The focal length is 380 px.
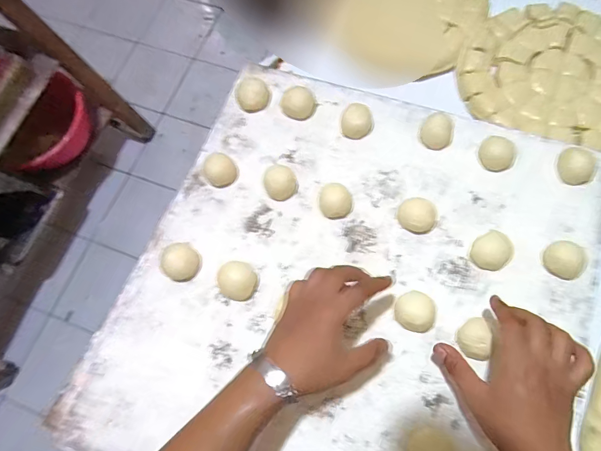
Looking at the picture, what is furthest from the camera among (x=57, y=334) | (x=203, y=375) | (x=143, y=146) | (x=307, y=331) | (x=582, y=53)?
(x=143, y=146)

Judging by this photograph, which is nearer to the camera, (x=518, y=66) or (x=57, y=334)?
(x=518, y=66)

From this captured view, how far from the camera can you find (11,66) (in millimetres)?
1195

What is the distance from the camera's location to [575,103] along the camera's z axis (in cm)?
58.4

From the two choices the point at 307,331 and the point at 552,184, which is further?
the point at 552,184

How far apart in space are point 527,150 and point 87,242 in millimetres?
1653

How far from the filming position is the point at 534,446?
0.30 meters

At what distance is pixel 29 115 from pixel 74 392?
41.71 inches

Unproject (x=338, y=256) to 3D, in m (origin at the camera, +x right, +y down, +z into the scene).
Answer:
(0.053, 0.042, 0.505)

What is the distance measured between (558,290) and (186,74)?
179.7 cm

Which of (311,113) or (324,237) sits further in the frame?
(311,113)

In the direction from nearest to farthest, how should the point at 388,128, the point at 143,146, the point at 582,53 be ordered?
the point at 388,128
the point at 582,53
the point at 143,146

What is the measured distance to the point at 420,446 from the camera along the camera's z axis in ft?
1.39

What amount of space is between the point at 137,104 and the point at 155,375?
1.51 meters

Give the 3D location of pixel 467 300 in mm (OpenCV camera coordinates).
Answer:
(216, 97, 466)

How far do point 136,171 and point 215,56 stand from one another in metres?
0.67

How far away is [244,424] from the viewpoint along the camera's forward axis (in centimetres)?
33.6

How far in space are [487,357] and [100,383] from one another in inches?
18.71

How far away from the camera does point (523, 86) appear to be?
23.69 inches

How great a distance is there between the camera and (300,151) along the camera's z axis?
0.56 metres

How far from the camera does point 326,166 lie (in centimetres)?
55.0

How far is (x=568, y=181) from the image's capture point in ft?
1.60

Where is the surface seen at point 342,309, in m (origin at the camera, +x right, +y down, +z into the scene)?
(0.043, 0.084, 0.371)
